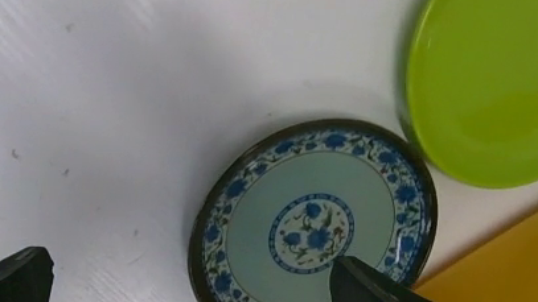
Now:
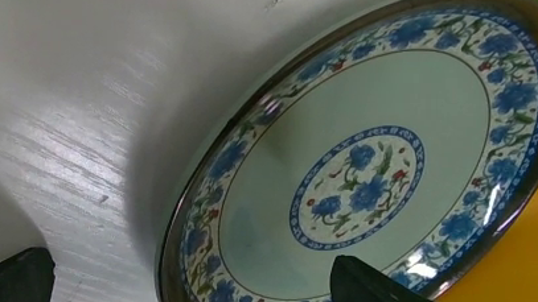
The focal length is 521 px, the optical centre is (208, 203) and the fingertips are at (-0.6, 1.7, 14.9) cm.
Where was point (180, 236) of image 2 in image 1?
[204, 224]
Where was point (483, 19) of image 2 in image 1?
[373, 140]
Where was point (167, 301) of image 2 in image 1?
[191, 266]
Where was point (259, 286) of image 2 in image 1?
[247, 285]
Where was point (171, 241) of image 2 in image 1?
[199, 225]
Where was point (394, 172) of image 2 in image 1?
[334, 227]
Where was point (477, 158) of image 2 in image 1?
[390, 233]
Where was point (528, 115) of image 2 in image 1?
[415, 206]
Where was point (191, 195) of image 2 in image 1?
[213, 200]
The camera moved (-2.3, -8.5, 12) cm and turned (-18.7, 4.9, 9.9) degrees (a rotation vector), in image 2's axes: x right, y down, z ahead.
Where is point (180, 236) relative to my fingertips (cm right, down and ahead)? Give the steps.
Same point in image 1: (204, 224)
Lens distortion: small
Without the rotation = (204, 224) rotated by (18.7, -4.9, -9.9) degrees = (147, 55)
Parallax in y = 55 − 236 = -181 px
Pixels from centre = 55 − 203 = -148 px
Depth = (focal length × move down − pixels from centre × move ahead) / parallax = (521 × (-8.5) − (-148) × 12) / (-181) = (-4428.5 − (-1776)) / (-181) = -2652.5 / (-181) = 14.7 cm
Right of the camera = (x − centre x) × depth / focal length = (180 − 208) × 14.7 / 521 = -0.8 cm
Down from the camera = (y − centre y) × depth / focal length = (236 − 203) × 14.7 / 521 = 0.9 cm
From the fingertips = (right, down, depth) − fingertips = (-0.8, 0.9, 14.7) − (-0.6, 1.7, 14.9) = (-0.2, -0.8, -0.2) cm
If I closed now, would that point be between the fingertips? yes
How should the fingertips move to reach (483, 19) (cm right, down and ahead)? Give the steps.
Same point in image 1: (373, 140)
Lens distortion: small
Without the rotation = (373, 140) rotated by (18.7, -4.9, -9.9) degrees = (310, -69)
Parallax in x = 310 − 483 = -173 px
Pixels from centre = 310 − 208 = 102 px
Depth = (focal length × move right − pixels from centre × move ahead) / parallax = (521 × (-2.3) − 102 × 12) / (-173) = (-1198.3 − 1224) / (-173) = -2422.3 / (-173) = 14.0 cm
Right of the camera = (x − centre x) × depth / focal length = (483 − 208) × 14.0 / 521 = 7.4 cm
Down from the camera = (y − centre y) × depth / focal length = (19 − 203) × 14.0 / 521 = -4.9 cm
From the fingertips = (right, down, depth) − fingertips = (7.4, -4.9, 14.0) − (-0.6, 1.7, 14.9) = (8.0, -6.6, -0.9) cm
If I closed now, would that point be between the fingertips? no
